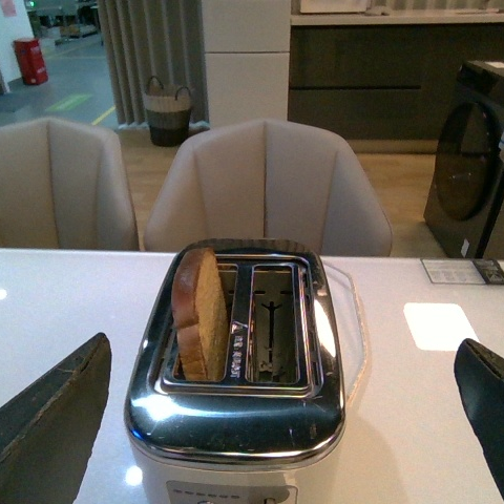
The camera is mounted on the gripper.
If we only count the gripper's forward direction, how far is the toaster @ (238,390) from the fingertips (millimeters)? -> Close to 124 mm.
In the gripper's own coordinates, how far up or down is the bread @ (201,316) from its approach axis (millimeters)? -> In the gripper's frame, the vertical correction needed to align with the bread @ (201,316) is 127 mm down.
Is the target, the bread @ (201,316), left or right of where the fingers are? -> That's left.
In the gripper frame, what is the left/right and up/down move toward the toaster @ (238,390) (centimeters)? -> It's 1.4 cm to the left and 15.0 cm down in the gripper's frame.
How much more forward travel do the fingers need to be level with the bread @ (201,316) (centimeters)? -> 17.4 cm ahead.
